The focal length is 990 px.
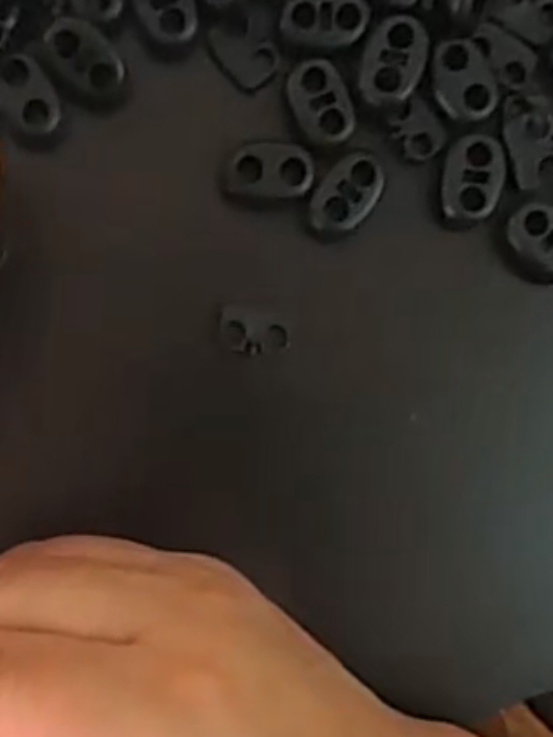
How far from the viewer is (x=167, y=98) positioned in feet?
0.813

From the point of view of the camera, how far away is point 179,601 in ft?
0.622

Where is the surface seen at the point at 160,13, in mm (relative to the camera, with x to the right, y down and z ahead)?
(-28, -81, 234)

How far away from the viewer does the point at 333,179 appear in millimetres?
239

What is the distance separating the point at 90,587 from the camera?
7.43 inches

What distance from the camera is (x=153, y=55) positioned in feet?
0.798

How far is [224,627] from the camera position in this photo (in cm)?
18.6

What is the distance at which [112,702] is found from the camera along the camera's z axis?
168 millimetres

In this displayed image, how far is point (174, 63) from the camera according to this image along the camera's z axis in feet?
0.804

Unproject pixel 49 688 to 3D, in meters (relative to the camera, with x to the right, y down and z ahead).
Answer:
(-0.041, 0.057, 0.168)

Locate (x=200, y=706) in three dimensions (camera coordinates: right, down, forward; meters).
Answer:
(-0.014, 0.060, 0.170)

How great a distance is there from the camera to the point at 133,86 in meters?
0.244
